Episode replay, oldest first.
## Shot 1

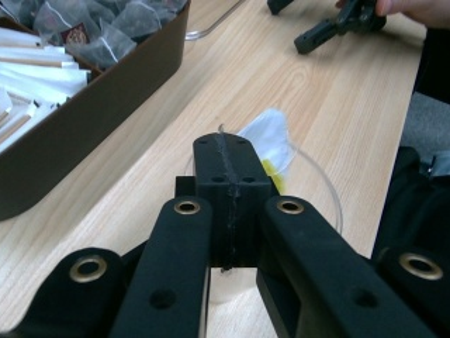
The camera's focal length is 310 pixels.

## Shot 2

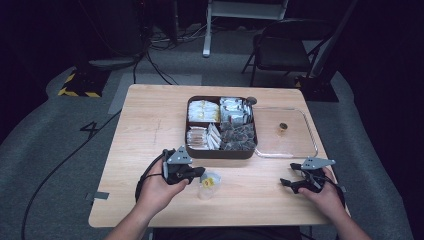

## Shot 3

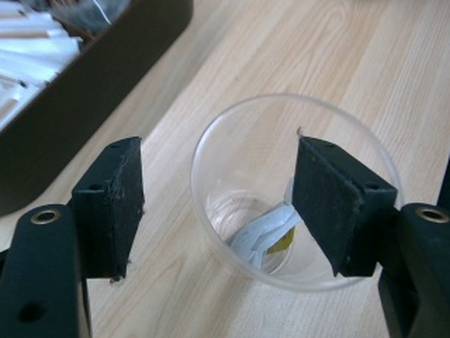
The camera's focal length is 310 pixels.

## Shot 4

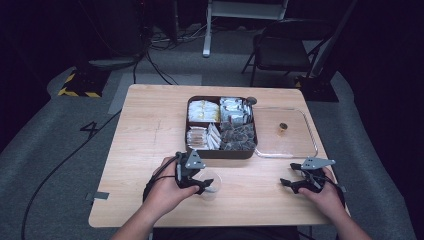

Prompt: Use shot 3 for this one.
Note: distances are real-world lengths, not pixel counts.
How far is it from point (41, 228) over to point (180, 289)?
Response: ~0.120 m

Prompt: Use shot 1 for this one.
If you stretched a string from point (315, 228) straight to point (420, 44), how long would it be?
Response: ~0.459 m

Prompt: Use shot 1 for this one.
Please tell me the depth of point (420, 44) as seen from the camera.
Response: ~0.423 m

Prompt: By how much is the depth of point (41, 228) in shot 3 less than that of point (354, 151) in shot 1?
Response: 0.226 m

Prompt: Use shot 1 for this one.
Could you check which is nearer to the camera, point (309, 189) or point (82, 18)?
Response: Point (82, 18)

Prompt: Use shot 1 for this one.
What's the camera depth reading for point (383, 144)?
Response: ~0.305 m

